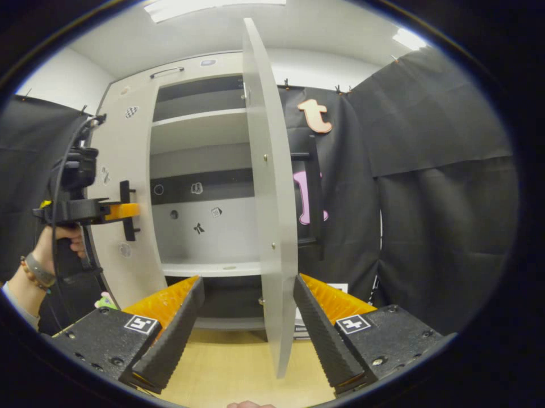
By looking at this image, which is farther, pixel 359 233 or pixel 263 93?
pixel 359 233

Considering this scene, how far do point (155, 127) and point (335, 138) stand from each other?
0.91 m

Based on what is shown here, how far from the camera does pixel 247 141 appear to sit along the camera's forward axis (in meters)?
0.63

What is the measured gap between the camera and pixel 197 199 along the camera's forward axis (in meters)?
0.65

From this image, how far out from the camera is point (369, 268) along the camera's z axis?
1.01 metres

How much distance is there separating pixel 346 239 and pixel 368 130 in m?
0.76

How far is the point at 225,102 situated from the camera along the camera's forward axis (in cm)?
54.0

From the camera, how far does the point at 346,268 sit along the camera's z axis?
988 mm

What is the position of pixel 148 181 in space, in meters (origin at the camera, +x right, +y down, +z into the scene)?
(-0.276, -0.060, 0.337)

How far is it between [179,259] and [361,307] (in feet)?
2.29

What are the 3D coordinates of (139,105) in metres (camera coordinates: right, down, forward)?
(-0.344, -0.313, 0.324)

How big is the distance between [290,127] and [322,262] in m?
0.87

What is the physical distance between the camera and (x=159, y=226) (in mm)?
633

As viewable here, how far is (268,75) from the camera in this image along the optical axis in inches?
5.69

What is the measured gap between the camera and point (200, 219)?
652 mm

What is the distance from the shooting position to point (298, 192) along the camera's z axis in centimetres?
91.9

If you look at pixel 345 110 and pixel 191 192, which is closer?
pixel 191 192

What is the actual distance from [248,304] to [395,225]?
90.1 cm

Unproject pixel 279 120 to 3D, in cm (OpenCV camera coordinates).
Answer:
(0.8, -8.4, 14.7)

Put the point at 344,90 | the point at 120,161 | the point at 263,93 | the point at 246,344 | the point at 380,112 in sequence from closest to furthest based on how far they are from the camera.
the point at 263,93
the point at 120,161
the point at 246,344
the point at 380,112
the point at 344,90

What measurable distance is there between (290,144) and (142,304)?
967 mm

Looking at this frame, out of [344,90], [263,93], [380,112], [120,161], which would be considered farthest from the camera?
[344,90]

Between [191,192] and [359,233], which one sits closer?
[191,192]
